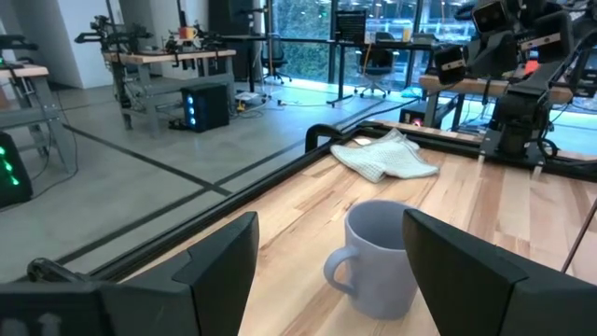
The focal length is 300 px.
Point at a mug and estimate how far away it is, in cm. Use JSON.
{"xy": [380, 286], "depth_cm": 28.7}
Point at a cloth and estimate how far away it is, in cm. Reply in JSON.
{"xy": [384, 158], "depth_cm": 65.2}
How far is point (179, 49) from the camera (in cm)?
316.9
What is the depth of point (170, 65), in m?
3.376
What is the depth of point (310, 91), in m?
5.083
